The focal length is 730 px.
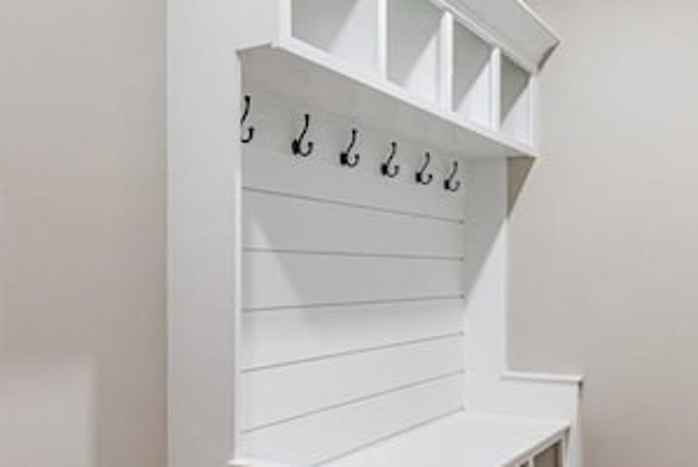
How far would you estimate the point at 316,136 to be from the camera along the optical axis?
2324 millimetres

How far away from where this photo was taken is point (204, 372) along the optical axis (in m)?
1.80

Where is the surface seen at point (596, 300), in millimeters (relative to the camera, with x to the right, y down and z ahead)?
(1018, 272, 2866)

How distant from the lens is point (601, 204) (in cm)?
288

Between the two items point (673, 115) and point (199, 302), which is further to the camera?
point (673, 115)

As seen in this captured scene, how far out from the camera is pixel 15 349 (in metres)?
1.58

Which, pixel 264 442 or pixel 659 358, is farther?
pixel 659 358

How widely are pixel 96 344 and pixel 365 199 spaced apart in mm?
1091

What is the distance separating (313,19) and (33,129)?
2.63 ft

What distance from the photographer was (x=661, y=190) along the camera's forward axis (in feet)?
9.01

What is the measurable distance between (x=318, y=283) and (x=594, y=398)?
132cm

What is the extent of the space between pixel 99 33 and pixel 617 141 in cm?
197

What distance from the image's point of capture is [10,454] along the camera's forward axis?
1560 millimetres

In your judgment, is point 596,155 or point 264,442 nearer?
point 264,442

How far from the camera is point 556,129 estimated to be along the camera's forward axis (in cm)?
301

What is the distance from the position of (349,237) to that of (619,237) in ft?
3.76

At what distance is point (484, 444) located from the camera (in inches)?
99.8

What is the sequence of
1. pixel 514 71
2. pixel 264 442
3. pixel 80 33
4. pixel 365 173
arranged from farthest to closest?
pixel 514 71
pixel 365 173
pixel 264 442
pixel 80 33

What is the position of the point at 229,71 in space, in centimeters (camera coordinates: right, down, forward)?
(-27, -38, 180)

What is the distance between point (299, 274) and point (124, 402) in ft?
2.19

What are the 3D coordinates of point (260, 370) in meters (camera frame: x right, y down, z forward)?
(-0.24, 0.39, 2.10)

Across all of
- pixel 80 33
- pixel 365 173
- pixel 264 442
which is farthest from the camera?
pixel 365 173

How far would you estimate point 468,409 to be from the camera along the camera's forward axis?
310 cm
